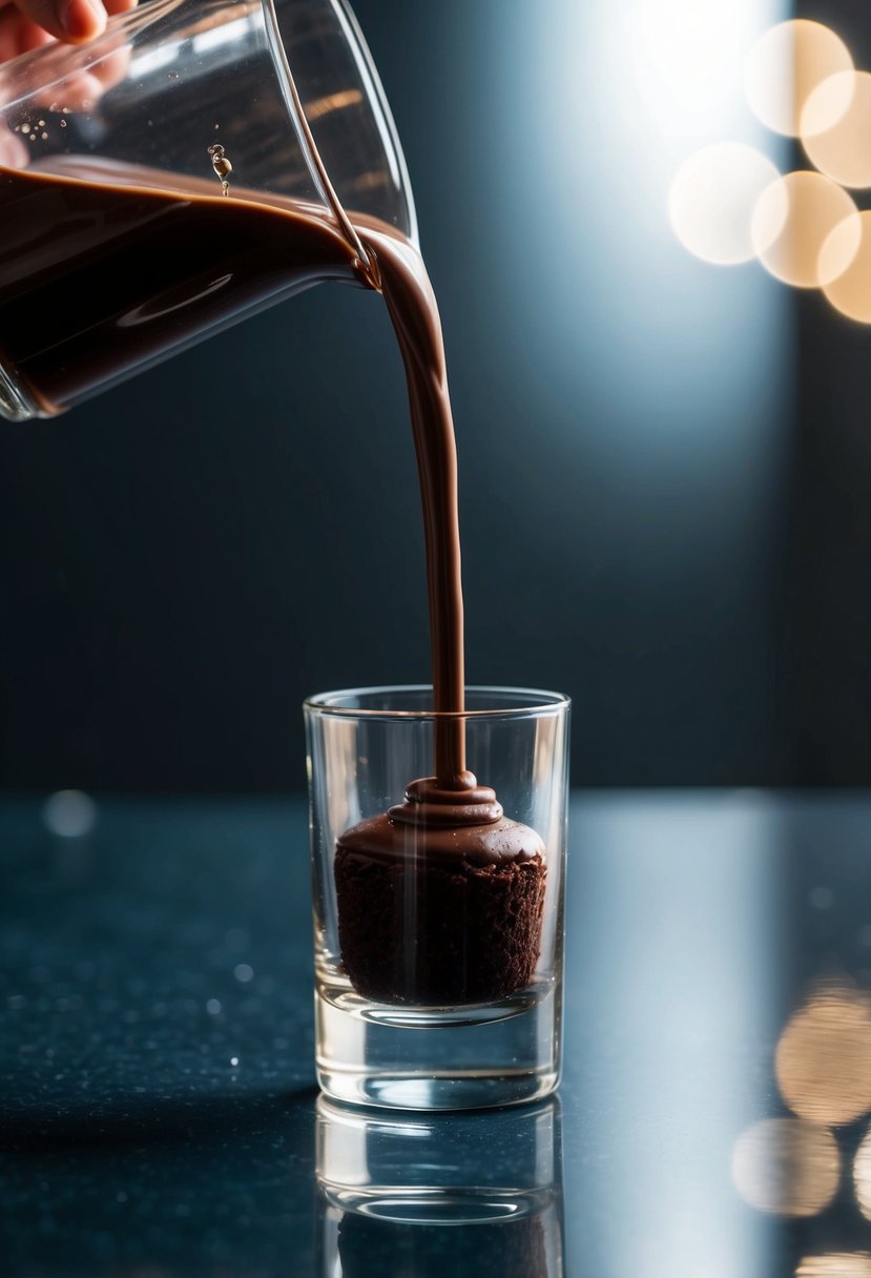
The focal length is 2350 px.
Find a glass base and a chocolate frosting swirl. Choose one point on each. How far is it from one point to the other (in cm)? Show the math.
Glass base: pixel (437, 1051), depth ≈ 41.7 cm
Chocolate frosting swirl: pixel (448, 804), depth ≈ 41.6 cm
Gap in the image plane ≈ 4.4 cm
Depth gap = 41.7 − 41.6 = 0.1 cm
Total distance = √(gap in the image plane² + depth gap²) = √(4.4² + 0.1²) = 4.4 cm
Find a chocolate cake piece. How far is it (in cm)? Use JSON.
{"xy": [439, 907], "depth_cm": 41.3}
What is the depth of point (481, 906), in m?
0.414
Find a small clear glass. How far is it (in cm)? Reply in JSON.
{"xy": [436, 906], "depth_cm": 41.3}
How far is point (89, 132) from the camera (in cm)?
43.0
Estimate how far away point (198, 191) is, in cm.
42.7
